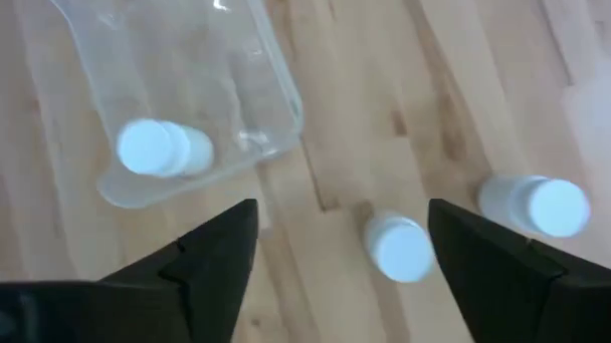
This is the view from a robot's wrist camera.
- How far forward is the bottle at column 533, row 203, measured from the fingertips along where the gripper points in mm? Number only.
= 81
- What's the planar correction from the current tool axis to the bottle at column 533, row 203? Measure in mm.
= 119 to the right / 37 down
